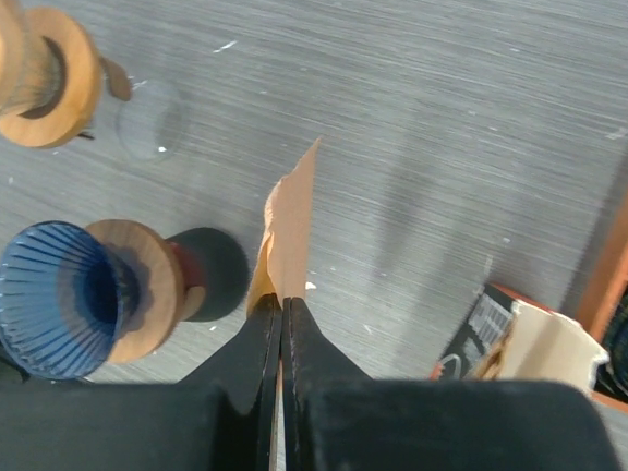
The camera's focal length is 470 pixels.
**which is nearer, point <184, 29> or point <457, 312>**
point <457, 312>

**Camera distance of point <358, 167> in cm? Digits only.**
42.1

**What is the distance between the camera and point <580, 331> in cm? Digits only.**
26.0

